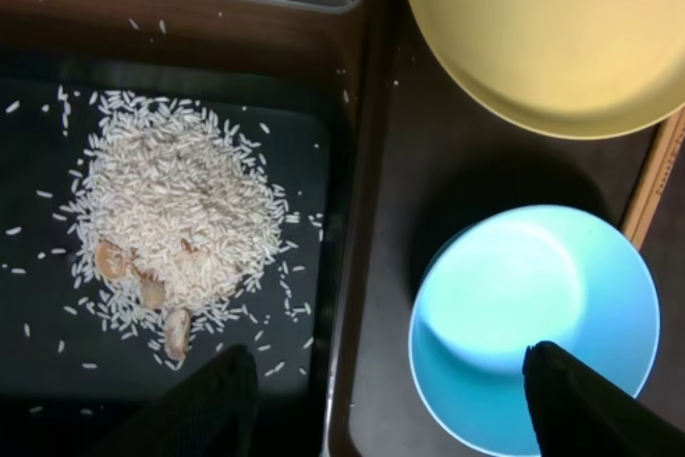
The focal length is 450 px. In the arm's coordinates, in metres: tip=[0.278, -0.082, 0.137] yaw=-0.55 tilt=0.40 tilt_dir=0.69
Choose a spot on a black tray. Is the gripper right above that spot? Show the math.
Black tray: at (9, 155)
Spot straight below the gripper: (349, 249)
Gap right in the picture ≈ -0.161 m
Gap up in the picture ≈ 0.047 m
Picture right, in the arm's axes = (cos(yaw), sin(yaw)) = (cos(-0.55), sin(-0.55)) = (0.853, -0.523)
Picture up, in the arm's axes = (-sin(yaw), cos(yaw)) = (0.523, 0.853)
Move = gap right · picture right + gap up · picture up = -0.161 · (0.853, -0.523) + 0.047 · (0.523, 0.853) = (-0.113, 0.124) m
Target = tip + move = (0.278, -0.082) + (-0.113, 0.124) = (0.165, 0.042) m
Length of the move = √((-0.113)² + 0.124²) = 0.168 m
Lined up (within 0.02 m)? 0.168 ≥ 0.02, so no
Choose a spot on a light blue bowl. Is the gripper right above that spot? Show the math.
Light blue bowl: at (538, 277)
Spot straight below the gripper: (349, 249)
Gap right in the picture ≈ 0.104 m
Gap up in the picture ≈ -0.017 m
Picture right, in the arm's axes = (cos(yaw), sin(yaw)) = (cos(-0.55), sin(-0.55)) = (0.853, -0.523)
Picture up, in the arm's axes = (-sin(yaw), cos(yaw)) = (0.523, 0.853)
Move = gap right · picture right + gap up · picture up = 0.104 · (0.853, -0.523) + (-0.017) · (0.523, 0.853) = (0.080, -0.069) m
Target = tip + move = (0.278, -0.082) + (0.080, -0.069) = (0.358, -0.151) m
Length of the move = √(0.080² + (-0.069)²) = 0.106 m
Lined up (within 0.02 m)? 0.106 ≥ 0.02, so no
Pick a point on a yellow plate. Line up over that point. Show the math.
Yellow plate: at (581, 39)
Spot straight below the gripper: (349, 249)
Gap right in the picture ≈ 0.123 m
Gap up in the picture ≈ 0.112 m
Picture right, in the arm's axes = (cos(yaw), sin(yaw)) = (cos(-0.55), sin(-0.55)) = (0.853, -0.523)
Picture up, in the arm's axes = (-sin(yaw), cos(yaw)) = (0.523, 0.853)
Move = gap right · picture right + gap up · picture up = 0.123 · (0.853, -0.523) + 0.112 · (0.523, 0.853) = (0.163, 0.031) m
Target = tip + move = (0.278, -0.082) + (0.163, 0.031) = (0.441, -0.051) m
Length of the move = √(0.163² + 0.031²) = 0.166 m
Lined up before the move (within 0.02 m)? 0.166 ≥ 0.02, so no
